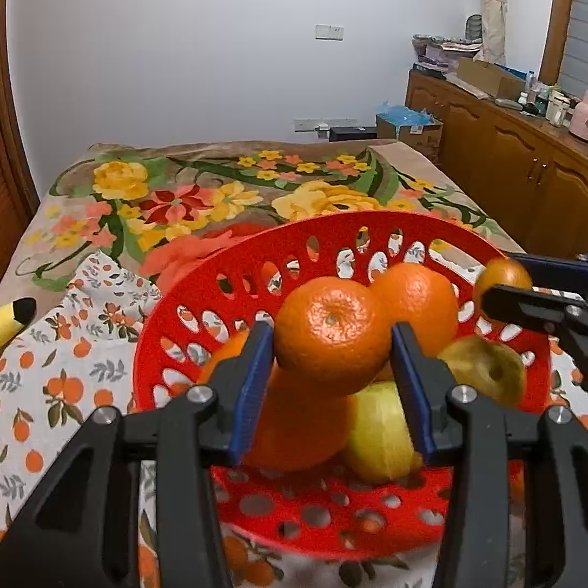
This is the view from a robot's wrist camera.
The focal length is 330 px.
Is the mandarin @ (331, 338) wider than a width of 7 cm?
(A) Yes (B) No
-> (B)
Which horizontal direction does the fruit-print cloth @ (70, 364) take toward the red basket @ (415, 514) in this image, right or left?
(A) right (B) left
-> (A)
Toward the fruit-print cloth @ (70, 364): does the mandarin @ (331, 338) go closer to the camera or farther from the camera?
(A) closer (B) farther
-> (B)
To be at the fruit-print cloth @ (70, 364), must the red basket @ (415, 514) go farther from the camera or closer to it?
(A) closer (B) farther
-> (B)
